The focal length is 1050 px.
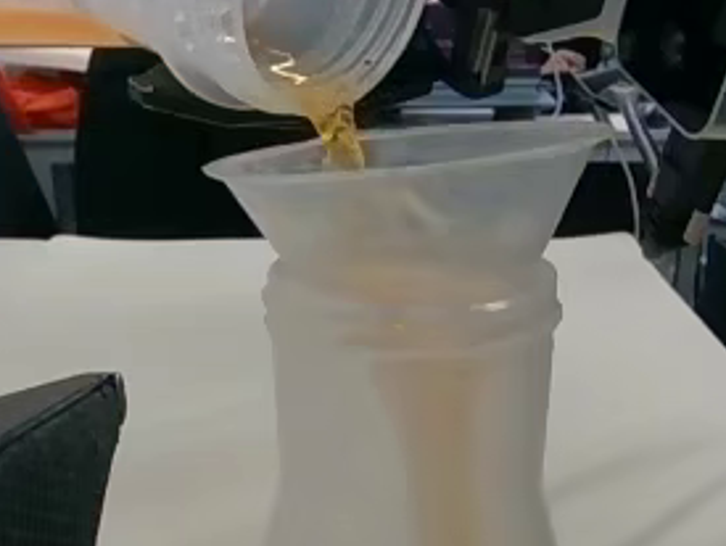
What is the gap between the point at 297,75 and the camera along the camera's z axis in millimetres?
166

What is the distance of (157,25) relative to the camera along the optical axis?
0.164 metres

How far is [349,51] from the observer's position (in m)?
0.169

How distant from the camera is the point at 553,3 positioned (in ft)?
0.670

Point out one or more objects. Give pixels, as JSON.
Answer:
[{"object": "small colourless see-through plastic funnel", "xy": [402, 178]}]

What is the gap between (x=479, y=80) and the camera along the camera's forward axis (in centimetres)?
20.1

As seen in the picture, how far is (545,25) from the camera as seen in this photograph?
0.206m
